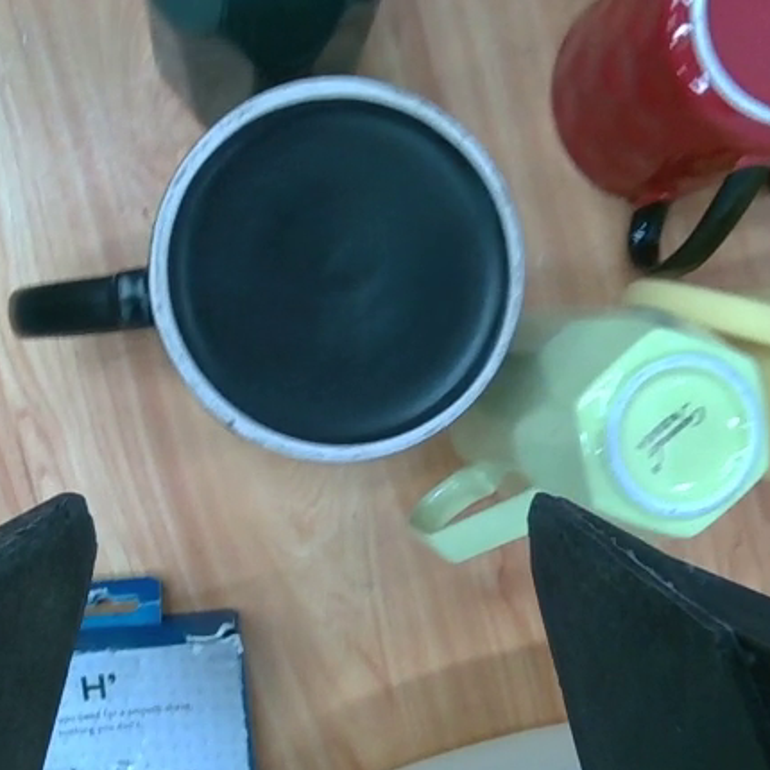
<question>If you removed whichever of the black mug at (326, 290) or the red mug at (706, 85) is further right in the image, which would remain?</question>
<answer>The black mug.</answer>
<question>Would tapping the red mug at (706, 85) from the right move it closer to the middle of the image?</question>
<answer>Yes.</answer>
